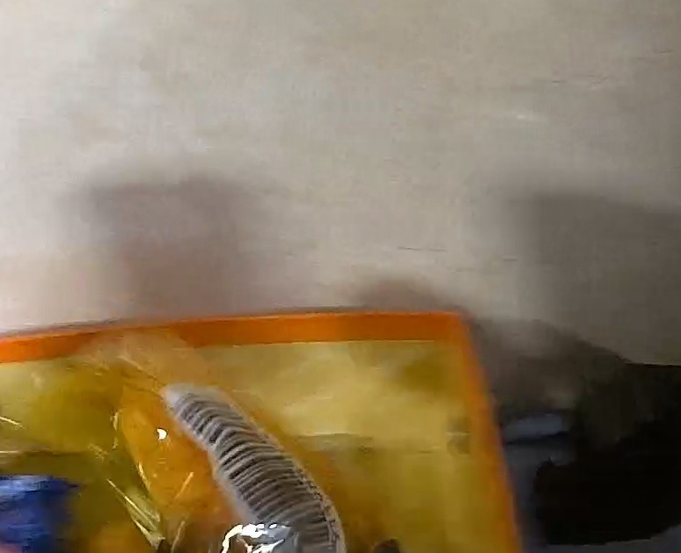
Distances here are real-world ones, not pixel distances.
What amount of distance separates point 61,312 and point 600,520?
0.356 m

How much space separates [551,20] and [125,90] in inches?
7.89

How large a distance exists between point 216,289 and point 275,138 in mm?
97

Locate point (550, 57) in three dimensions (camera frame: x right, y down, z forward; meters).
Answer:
(0.098, -0.108, 0.228)

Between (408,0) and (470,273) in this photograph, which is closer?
(408,0)

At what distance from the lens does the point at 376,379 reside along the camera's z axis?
11.98 inches

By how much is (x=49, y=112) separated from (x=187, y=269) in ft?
0.389

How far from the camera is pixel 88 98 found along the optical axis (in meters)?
0.244

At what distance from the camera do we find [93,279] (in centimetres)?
30.3

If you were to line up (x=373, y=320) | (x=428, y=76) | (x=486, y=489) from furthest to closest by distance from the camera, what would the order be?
1. (x=373, y=320)
2. (x=428, y=76)
3. (x=486, y=489)

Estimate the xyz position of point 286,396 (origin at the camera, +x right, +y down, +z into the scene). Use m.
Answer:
(-0.032, 0.070, 0.311)

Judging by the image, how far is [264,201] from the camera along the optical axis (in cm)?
27.6

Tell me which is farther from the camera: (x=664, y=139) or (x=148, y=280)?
(x=148, y=280)

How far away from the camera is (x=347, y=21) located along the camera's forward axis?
0.742 ft

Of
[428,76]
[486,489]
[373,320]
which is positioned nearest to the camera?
[486,489]

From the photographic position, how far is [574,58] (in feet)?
0.744

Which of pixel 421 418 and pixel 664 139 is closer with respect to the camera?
pixel 664 139

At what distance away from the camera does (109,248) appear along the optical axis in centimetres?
29.1

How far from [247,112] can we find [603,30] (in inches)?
6.84

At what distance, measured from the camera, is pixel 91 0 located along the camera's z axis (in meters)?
0.217

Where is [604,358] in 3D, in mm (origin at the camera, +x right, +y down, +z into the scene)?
(170, 43, 318)

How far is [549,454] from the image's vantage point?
0.315 meters

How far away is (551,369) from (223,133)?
23.8 cm
